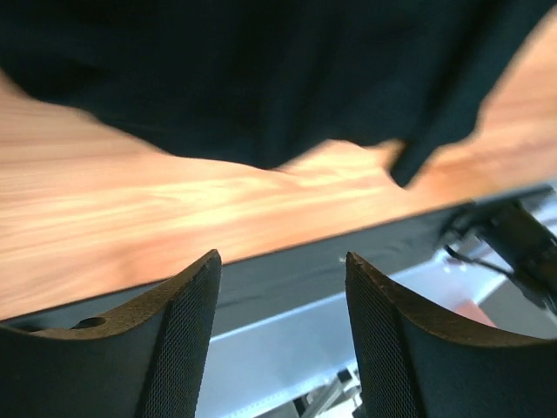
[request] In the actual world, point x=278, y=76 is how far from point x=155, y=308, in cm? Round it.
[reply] The actual distance between point x=278, y=76 and point x=155, y=308 is close to 13 centimetres.
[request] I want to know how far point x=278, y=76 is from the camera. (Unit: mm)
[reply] The range from the camera to point x=278, y=76 is 167 millimetres.
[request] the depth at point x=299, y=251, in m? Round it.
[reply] The camera is separated from point x=299, y=251 by 0.31 metres.
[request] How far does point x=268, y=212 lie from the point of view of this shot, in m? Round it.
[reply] From the viewpoint of this photo, point x=268, y=212 is 0.26 metres away.
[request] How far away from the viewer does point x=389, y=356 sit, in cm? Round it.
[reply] Seen from the camera, point x=389, y=356 lies at a depth of 9 centimetres.
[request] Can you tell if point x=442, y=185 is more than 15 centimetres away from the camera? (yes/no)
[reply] Yes
